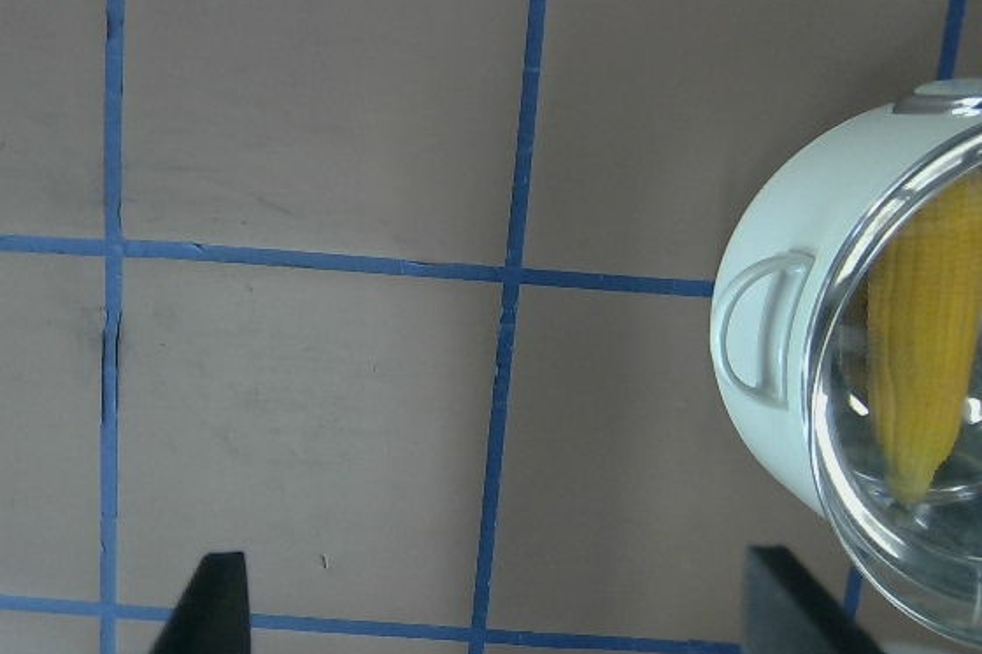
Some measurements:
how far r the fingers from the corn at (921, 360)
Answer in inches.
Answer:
13.5 in
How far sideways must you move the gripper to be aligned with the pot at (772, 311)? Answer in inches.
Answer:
5.9 in to the right
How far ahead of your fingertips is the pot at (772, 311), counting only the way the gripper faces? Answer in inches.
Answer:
8.8 in
